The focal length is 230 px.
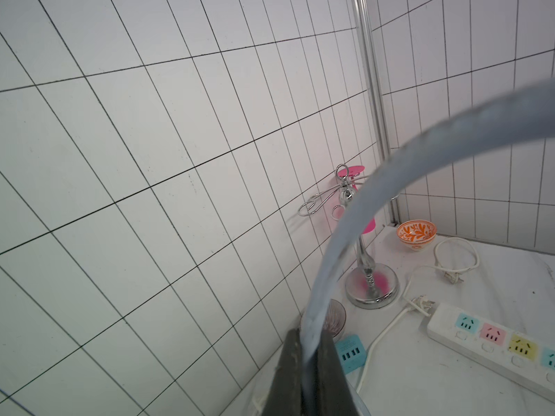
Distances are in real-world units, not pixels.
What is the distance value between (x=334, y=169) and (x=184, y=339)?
53.1 centimetres

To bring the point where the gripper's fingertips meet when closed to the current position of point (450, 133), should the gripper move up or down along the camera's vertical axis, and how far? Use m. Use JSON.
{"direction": "up", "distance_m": 0.066}

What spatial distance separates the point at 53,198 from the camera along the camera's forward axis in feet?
1.149

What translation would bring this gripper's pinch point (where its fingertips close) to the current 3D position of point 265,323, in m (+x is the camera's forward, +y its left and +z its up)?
(0.483, 0.037, -0.215)

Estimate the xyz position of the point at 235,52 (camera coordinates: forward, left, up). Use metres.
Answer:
(0.473, 0.079, 0.285)

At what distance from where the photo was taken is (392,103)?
2.244ft

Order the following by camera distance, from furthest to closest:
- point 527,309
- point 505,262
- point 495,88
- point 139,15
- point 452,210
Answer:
point 452,210, point 505,262, point 495,88, point 527,309, point 139,15

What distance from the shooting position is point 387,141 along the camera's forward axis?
0.754m

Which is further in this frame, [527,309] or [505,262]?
[505,262]

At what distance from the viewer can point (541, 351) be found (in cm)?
33.3

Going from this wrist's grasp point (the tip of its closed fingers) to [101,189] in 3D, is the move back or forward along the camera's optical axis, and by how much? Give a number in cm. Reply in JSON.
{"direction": "forward", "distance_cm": 28.4}

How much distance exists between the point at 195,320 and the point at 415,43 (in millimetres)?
805

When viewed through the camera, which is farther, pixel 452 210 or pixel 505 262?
pixel 452 210

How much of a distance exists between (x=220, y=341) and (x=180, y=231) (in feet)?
0.792

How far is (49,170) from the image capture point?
0.346 meters

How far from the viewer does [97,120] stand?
369 mm

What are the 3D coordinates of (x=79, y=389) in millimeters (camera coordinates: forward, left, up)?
(383, 288, -250)

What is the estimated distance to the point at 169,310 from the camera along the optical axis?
0.447 metres

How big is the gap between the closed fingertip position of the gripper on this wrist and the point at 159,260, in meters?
0.400

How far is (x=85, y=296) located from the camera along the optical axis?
1.242ft

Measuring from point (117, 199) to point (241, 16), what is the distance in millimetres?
392

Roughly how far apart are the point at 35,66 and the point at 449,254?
0.879 metres

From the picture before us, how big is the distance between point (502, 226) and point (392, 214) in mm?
326

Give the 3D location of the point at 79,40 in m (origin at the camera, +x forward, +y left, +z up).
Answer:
(0.351, 0.260, 0.210)

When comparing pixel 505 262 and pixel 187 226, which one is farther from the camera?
pixel 505 262

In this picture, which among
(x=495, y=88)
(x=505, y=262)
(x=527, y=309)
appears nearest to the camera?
(x=527, y=309)

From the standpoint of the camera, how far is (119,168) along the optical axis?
388mm
